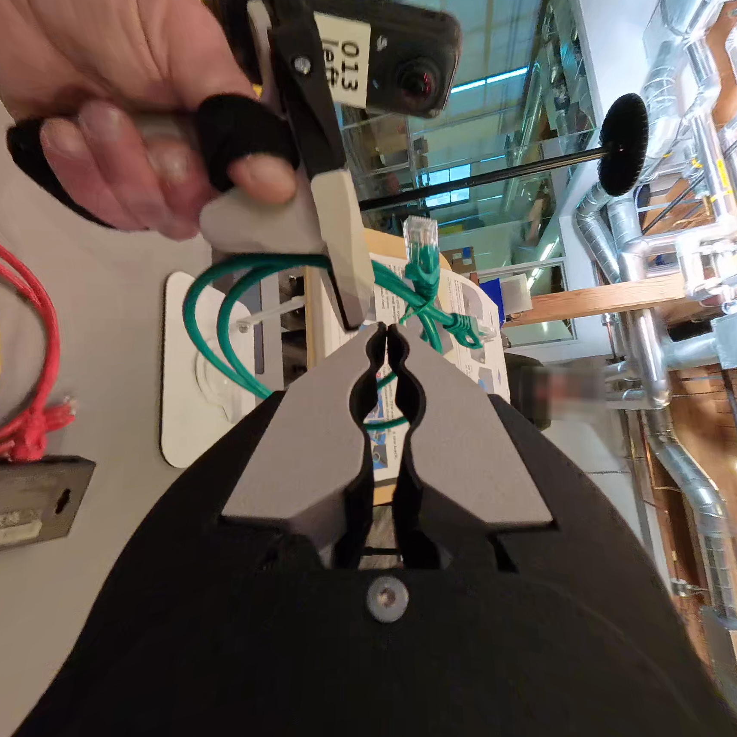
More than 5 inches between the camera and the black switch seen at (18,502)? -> Yes
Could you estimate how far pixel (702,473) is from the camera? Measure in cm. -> 258.4 centimeters
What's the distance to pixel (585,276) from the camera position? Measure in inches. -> 144.4 inches
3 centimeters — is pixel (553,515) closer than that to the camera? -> No
